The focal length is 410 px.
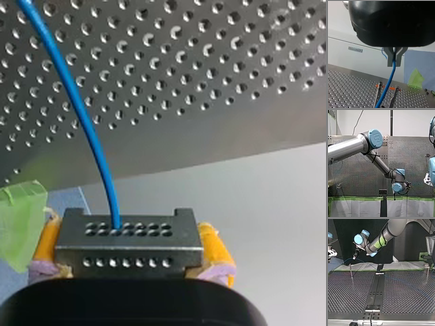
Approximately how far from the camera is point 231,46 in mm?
309

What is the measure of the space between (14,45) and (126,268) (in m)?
0.24

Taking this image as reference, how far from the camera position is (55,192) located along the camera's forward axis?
42.9 centimetres

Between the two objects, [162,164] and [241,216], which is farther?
[241,216]

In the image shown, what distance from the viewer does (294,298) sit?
71.9 centimetres

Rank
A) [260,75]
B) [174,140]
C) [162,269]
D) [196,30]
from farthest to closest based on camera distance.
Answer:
[174,140] → [260,75] → [196,30] → [162,269]

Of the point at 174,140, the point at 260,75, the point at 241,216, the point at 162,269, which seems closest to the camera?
the point at 162,269

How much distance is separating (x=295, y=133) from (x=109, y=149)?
0.541 feet

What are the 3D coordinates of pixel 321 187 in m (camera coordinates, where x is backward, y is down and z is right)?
(-0.476, 0.028, 0.175)

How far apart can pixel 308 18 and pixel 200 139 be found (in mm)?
126

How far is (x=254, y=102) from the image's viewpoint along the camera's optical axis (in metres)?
0.34

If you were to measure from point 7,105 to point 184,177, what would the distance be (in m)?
0.19

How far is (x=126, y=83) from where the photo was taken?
325mm

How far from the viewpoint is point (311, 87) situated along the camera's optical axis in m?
0.34

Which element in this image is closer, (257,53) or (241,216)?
(257,53)

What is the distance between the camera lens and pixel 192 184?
17.30 inches

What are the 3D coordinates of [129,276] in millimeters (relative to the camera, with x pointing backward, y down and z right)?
(-113, 32, -9)

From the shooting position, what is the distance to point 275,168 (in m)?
0.43

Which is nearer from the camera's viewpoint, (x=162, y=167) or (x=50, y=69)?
(x=50, y=69)

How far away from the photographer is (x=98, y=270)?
4.39 inches

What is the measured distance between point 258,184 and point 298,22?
18.5cm

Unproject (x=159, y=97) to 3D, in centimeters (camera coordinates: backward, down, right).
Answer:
(-33.6, -5.4, -0.3)

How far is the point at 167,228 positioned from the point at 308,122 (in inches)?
10.89
